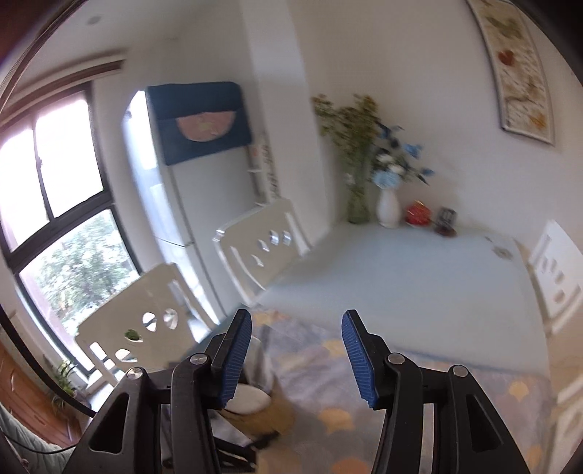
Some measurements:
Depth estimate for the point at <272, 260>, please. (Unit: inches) 31.0
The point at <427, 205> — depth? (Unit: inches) 30.5
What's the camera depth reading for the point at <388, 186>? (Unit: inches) 29.1
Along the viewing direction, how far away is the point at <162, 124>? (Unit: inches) 28.4
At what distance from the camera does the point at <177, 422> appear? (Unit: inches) 1.7
